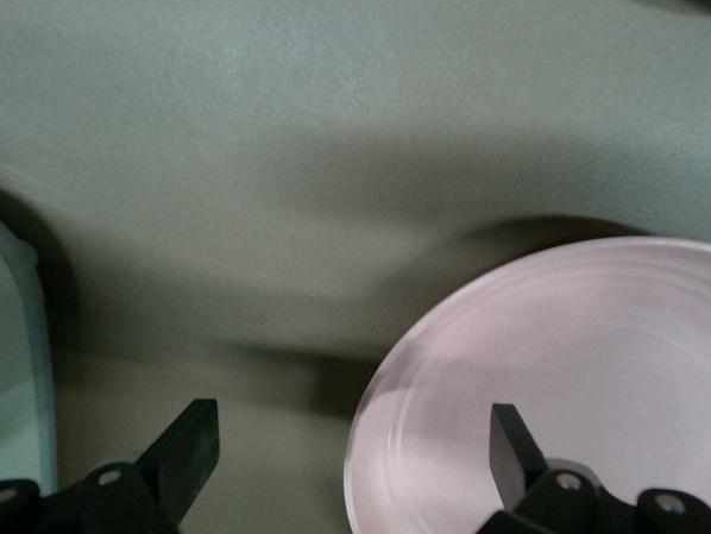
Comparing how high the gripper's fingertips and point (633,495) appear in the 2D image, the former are higher.
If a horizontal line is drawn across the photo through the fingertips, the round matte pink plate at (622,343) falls above it.
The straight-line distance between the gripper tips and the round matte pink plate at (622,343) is 10.8 cm.
